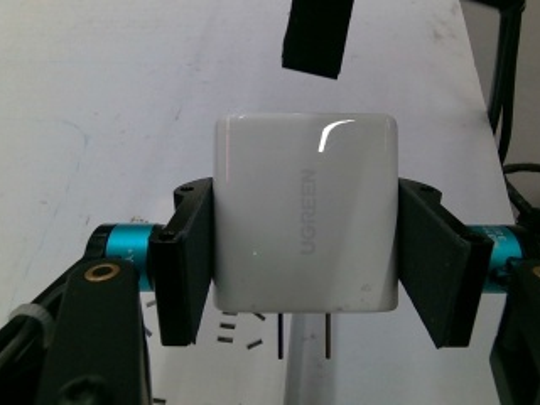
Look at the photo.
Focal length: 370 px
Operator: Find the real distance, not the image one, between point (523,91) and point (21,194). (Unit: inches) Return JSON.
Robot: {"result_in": 58.6}
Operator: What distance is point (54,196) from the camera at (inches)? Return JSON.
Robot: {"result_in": 10.0}
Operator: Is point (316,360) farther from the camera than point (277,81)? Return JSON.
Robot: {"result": false}
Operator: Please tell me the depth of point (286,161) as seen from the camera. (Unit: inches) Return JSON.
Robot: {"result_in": 3.2}
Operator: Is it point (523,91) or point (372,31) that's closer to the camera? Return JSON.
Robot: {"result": "point (372,31)"}
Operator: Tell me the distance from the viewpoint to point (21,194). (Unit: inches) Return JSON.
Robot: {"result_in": 10.1}
